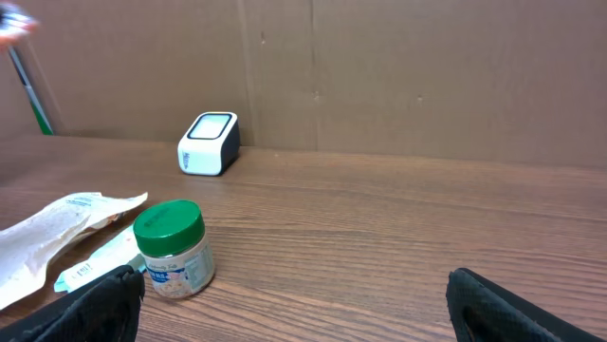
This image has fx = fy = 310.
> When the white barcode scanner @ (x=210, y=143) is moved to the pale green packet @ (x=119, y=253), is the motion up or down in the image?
Down.
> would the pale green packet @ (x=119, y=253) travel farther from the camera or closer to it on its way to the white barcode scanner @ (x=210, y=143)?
Farther.
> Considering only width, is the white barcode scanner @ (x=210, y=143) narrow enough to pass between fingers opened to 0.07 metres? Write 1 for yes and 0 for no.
0
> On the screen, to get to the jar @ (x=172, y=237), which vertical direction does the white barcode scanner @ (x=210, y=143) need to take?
Down.
